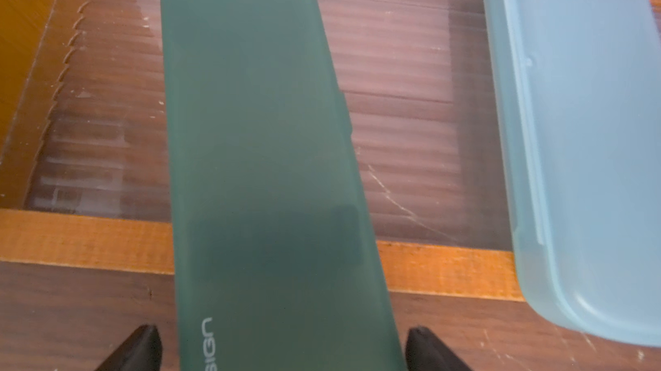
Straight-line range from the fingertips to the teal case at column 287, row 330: 0.012 meters.
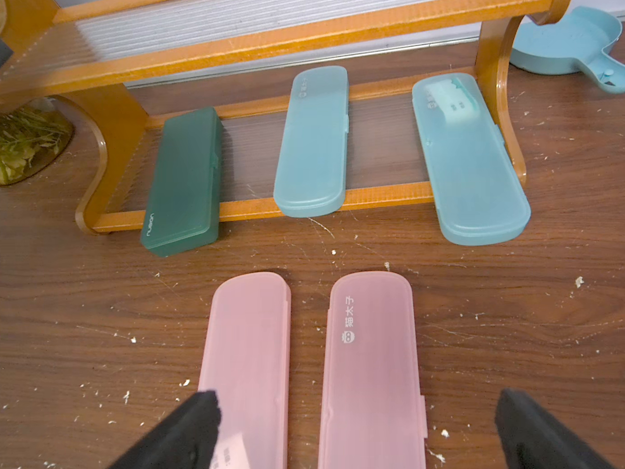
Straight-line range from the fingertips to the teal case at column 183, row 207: 0.301 meters.
